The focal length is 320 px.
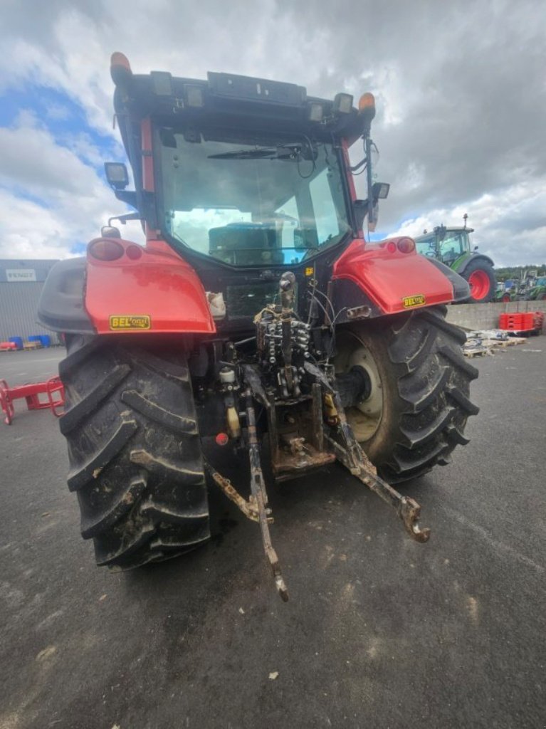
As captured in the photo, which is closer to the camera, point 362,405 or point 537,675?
point 537,675

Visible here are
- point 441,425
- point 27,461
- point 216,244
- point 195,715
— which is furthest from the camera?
point 27,461

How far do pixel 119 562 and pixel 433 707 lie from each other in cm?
126

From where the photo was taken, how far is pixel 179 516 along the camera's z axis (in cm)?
137

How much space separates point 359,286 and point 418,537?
1.29 metres

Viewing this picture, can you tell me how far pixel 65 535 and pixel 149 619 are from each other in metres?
1.01

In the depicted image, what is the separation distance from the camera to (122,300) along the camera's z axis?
1328 mm

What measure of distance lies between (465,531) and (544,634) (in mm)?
588

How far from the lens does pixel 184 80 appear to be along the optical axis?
6.47 feet

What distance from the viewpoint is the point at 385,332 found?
185 centimetres

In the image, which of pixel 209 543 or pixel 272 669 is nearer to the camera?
pixel 272 669

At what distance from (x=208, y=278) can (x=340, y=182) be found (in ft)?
4.13

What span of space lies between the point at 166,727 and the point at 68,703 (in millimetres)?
379

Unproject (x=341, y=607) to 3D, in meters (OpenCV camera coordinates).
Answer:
(0.29, 1.04, 1.37)

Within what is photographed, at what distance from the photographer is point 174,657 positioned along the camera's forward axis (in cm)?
123

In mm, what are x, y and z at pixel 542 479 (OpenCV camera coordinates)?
(1912, 815, 2283)

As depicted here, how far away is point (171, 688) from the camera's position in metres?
1.13

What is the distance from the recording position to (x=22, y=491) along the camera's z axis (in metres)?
2.65

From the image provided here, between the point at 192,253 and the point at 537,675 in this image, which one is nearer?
the point at 537,675

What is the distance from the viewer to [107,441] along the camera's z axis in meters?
1.29

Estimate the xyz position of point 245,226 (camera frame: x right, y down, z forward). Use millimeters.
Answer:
(-187, -926, 2166)

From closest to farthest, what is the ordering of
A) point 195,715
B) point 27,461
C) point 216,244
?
1. point 195,715
2. point 216,244
3. point 27,461

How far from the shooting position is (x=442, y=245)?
1278 centimetres
